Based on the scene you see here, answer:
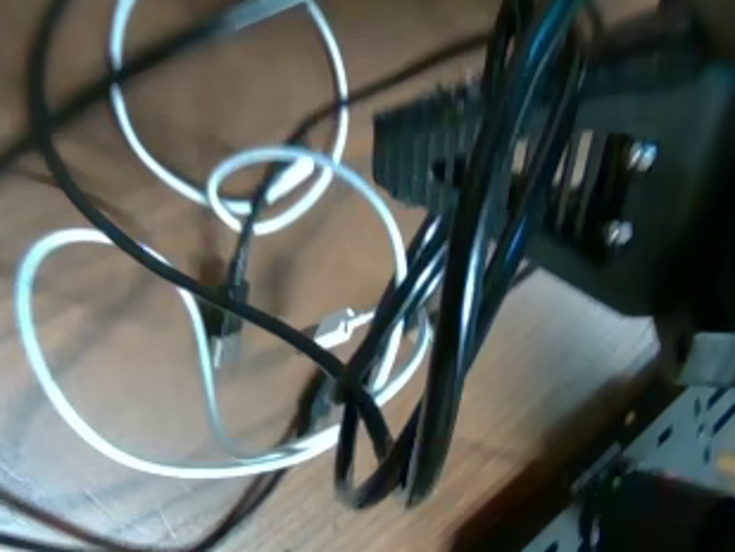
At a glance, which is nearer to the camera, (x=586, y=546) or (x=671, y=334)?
(x=671, y=334)

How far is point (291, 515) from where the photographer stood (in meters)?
0.328

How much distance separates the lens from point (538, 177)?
7.18 inches

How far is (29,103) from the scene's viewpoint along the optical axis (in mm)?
256

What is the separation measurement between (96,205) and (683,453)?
36.2cm

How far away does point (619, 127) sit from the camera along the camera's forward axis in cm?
17.4

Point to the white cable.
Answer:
(98,443)

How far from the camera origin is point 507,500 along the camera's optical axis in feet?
1.368

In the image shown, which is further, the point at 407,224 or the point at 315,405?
the point at 407,224

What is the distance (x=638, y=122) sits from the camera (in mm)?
173

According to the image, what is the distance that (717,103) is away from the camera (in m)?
0.166

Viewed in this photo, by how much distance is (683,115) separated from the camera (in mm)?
169

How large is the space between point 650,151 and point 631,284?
3.3 centimetres

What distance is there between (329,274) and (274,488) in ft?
0.311

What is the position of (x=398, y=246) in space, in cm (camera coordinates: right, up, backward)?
(1.3, 1.3, -35.8)

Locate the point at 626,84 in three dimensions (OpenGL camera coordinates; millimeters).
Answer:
(56, 41, -174)

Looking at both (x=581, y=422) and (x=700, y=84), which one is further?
(x=581, y=422)

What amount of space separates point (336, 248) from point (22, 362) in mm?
138
